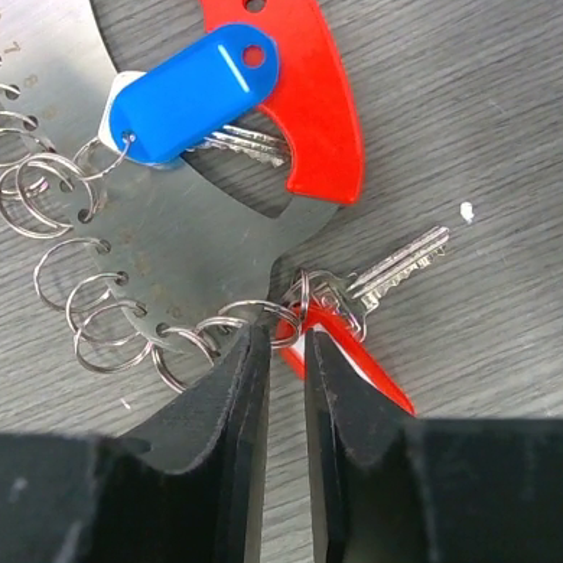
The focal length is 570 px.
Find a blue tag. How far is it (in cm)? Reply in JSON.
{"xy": [211, 84], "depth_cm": 14.6}
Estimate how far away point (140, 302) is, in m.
0.16
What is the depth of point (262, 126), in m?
0.16
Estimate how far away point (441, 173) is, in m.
0.16
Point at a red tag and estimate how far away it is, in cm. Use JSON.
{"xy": [319, 319], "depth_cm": 15.5}
